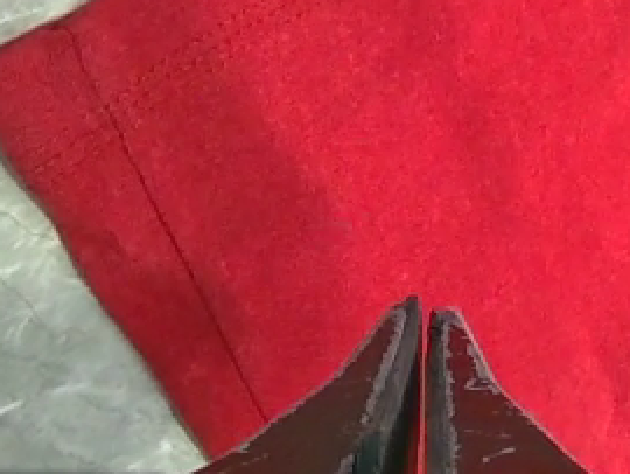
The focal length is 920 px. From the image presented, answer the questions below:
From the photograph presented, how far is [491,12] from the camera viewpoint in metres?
0.233

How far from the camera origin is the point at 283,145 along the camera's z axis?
20.9 centimetres

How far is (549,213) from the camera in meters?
0.263

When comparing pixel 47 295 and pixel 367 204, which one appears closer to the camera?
pixel 47 295

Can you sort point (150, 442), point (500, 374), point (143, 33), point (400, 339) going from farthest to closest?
point (500, 374) → point (150, 442) → point (143, 33) → point (400, 339)

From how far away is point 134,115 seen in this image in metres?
0.187

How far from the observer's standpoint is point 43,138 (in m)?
0.179

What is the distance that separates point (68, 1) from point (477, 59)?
10.4 centimetres

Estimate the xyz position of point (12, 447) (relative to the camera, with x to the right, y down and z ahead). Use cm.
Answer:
(-5.8, 4.1, 19.0)

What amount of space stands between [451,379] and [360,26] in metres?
0.124

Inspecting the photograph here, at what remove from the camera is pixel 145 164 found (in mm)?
191

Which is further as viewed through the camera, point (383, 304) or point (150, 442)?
point (383, 304)

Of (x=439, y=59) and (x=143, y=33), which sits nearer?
(x=143, y=33)

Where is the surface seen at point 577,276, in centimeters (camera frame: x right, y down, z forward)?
(8.2, 1.2, 27.8)

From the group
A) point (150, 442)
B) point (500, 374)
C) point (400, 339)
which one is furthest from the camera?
point (500, 374)

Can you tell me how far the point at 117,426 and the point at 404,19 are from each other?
11.3 centimetres

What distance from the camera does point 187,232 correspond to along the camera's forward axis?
0.200 m

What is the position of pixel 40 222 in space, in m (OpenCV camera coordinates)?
(-0.051, -0.003, 0.184)

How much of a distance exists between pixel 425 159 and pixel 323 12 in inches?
1.89

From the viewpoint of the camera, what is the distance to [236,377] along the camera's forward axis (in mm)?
215

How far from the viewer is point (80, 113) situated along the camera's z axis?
182 millimetres

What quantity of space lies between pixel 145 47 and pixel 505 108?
10.2 cm
